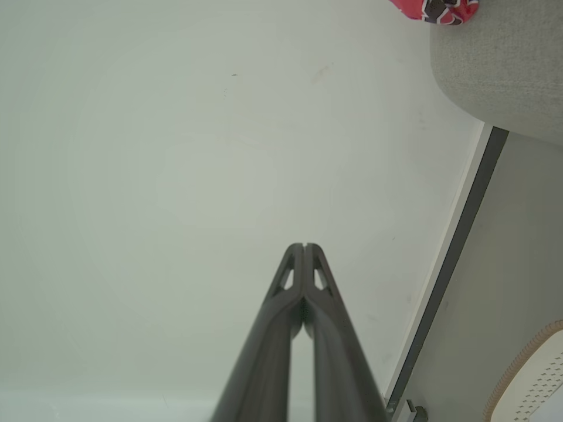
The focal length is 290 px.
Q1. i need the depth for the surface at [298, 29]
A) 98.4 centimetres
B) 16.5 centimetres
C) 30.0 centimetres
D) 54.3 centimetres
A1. D)

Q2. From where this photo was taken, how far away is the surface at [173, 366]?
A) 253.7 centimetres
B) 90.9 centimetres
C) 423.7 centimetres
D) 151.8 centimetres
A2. B)

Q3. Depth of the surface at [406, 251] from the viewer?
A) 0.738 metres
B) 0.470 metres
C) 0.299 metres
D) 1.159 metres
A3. A)

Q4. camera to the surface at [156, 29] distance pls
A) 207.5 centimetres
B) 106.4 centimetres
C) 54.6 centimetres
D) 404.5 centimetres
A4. C)

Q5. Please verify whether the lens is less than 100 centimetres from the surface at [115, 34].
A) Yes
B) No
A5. A)

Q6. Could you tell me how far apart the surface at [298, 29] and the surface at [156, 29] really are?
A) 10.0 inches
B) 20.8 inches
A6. A)

